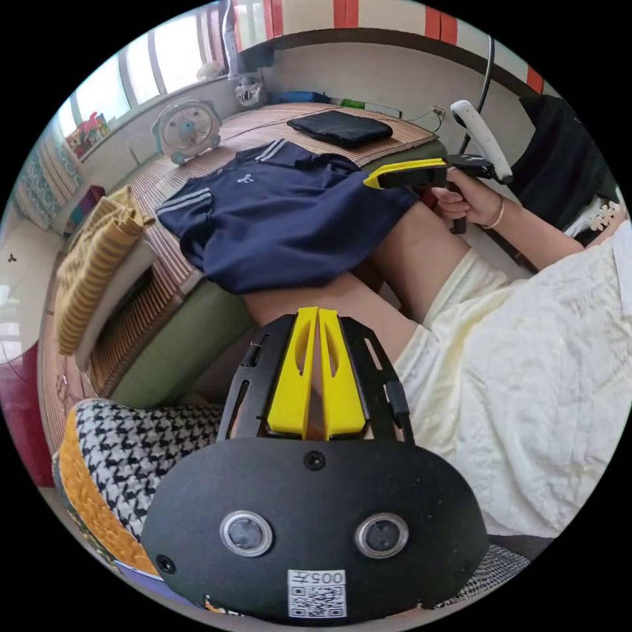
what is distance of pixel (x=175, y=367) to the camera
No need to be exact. Roughly 0.30 meters from the viewpoint.
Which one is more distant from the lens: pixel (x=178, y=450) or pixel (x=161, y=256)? That would be pixel (x=161, y=256).
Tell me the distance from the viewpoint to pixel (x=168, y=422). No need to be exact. 0.27 meters.
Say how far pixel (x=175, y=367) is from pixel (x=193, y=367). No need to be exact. roughly 0.04 meters
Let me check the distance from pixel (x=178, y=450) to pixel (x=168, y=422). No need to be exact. Around 0.06 meters.
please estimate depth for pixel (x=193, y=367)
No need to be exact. It's about 0.33 meters away.
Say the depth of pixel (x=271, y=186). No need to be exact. Close to 0.40 meters.
